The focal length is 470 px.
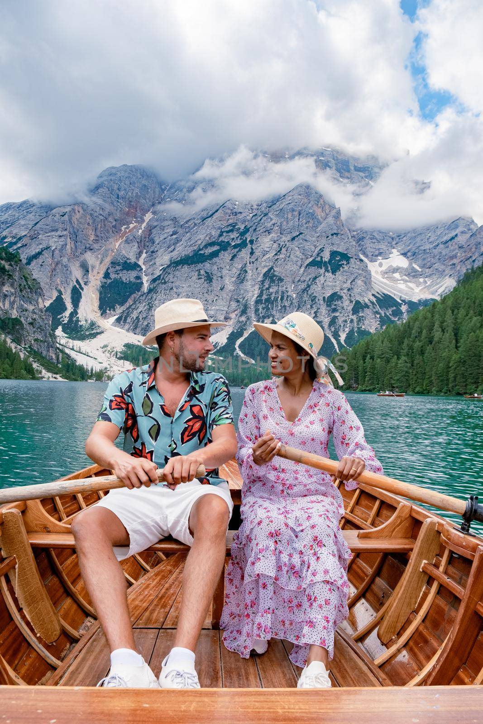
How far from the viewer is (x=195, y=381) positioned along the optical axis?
3830 mm

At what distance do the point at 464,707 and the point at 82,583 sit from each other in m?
3.64

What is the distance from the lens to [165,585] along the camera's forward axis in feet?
14.8

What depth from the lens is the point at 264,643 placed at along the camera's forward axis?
319cm

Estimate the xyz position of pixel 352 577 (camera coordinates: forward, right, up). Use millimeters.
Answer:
(4848, 1147, -2226)

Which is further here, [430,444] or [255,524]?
[430,444]

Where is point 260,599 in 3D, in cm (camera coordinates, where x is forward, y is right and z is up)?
(305, 12, -154)

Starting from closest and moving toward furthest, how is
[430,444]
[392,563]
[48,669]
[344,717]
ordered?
[344,717] → [48,669] → [392,563] → [430,444]

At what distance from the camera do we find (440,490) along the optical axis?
59.6 feet

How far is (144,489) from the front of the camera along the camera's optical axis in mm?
3396

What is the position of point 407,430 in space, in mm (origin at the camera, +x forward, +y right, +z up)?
(37500, 13255, -5450)

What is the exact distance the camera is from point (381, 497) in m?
5.02

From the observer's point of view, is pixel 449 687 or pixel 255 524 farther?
pixel 255 524

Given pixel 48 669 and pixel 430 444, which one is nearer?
pixel 48 669

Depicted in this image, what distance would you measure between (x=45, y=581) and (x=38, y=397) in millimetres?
75112

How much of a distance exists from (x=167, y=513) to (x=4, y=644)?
130 cm

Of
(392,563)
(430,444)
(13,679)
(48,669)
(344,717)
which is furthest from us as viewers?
(430,444)

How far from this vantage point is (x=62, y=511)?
483 centimetres

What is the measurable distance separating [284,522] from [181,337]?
5.36ft

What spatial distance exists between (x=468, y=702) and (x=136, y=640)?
92.7 inches

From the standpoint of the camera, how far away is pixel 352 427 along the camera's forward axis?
3.88 metres

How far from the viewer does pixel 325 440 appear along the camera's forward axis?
12.9 ft

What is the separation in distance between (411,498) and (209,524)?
1.35m
